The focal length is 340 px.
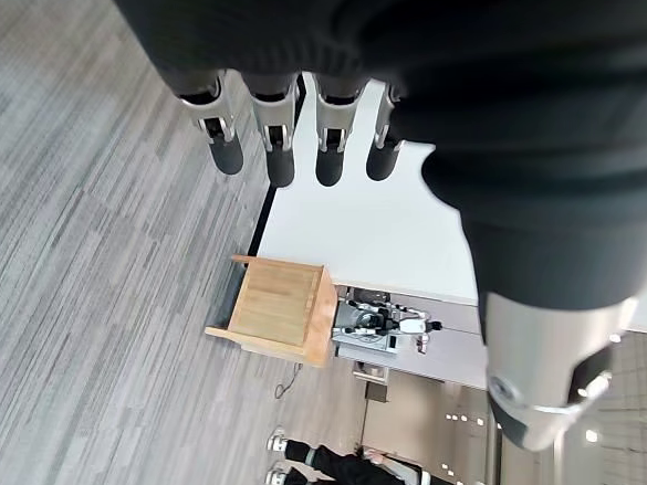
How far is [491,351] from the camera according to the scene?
0.09 meters

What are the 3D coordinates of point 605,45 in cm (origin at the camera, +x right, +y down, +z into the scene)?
(3.6, -2.5, 4.5)

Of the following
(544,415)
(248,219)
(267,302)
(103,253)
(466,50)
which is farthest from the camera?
(248,219)

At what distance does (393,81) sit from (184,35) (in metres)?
0.04

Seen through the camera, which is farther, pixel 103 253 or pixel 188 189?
pixel 188 189

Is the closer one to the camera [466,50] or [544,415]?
[466,50]

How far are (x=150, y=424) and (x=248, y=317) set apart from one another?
430mm

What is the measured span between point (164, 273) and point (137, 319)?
148 millimetres

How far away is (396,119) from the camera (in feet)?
0.23

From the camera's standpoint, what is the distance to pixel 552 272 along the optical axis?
69mm

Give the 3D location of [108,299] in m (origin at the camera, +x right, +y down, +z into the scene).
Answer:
(-0.530, 0.143, 0.863)

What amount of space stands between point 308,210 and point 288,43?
1566 mm

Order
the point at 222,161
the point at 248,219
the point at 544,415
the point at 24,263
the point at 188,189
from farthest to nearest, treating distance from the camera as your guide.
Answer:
the point at 248,219
the point at 188,189
the point at 24,263
the point at 222,161
the point at 544,415

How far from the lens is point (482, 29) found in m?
0.05

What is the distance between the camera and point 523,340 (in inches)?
3.23

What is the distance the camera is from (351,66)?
0.233 ft

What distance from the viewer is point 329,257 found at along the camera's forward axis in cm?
149.5

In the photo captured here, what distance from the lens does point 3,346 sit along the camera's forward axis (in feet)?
2.16

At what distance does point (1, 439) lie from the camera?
0.66 metres

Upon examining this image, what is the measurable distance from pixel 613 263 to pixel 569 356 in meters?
0.03

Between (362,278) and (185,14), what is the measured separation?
1.39 meters

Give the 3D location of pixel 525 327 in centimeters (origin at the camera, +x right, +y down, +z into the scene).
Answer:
(4.7, 2.0, 8.0)

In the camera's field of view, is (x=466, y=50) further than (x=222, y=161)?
No
